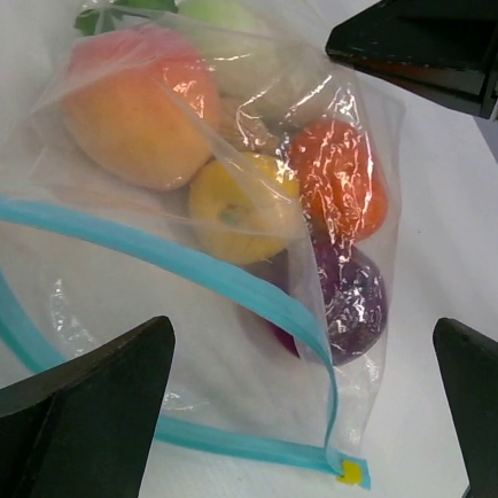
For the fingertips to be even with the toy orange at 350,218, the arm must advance 11.3 centimeters.
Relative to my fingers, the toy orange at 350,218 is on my right.
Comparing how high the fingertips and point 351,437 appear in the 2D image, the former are higher.
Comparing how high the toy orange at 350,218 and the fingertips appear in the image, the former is higher.
